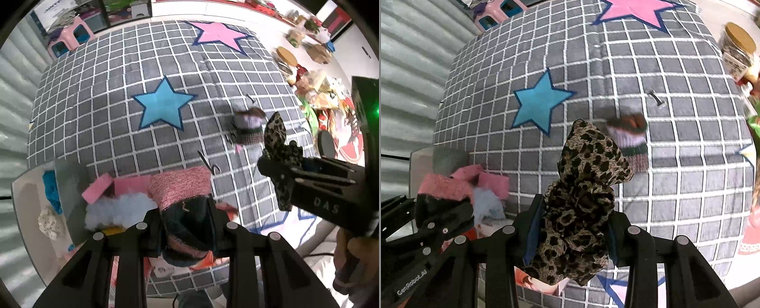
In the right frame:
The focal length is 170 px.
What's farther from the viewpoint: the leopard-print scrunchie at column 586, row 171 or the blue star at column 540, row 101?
the blue star

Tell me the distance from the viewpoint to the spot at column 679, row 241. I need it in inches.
2.4 inches

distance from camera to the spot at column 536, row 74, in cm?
29.5 centimeters

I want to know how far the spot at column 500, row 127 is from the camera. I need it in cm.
30.7 centimeters

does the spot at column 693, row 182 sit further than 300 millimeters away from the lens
nope

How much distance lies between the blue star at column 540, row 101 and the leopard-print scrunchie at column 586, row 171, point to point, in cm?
21.7 centimeters

